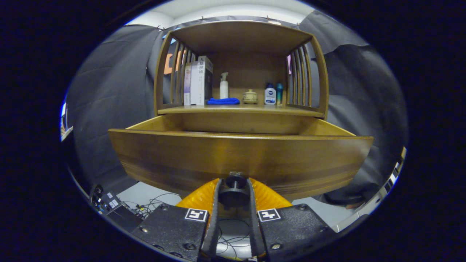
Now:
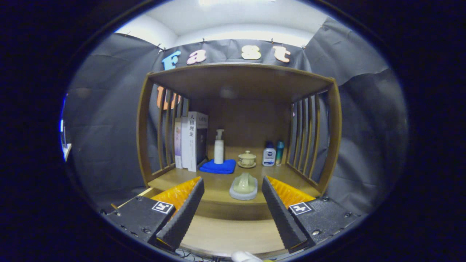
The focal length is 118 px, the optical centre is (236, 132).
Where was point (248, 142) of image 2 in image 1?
[250, 85]
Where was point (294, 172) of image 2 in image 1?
[295, 107]
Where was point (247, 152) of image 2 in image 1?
[250, 90]
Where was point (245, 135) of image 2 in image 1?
[247, 79]
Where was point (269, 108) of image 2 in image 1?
[267, 59]
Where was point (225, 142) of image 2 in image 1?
[229, 83]
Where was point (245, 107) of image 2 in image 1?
[246, 58]
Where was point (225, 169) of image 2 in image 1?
[231, 100]
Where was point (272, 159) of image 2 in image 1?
[273, 98]
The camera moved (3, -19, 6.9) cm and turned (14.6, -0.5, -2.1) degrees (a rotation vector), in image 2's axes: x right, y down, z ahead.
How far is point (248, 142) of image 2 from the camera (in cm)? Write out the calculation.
Match in image 1: (250, 85)
Lens distortion: too large to triangulate
Depth by eye ≈ 56.5 cm
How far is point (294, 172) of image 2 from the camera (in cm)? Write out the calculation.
Match in image 1: (295, 107)
Lens distortion: too large to triangulate
Depth by eye ≈ 43.1 cm
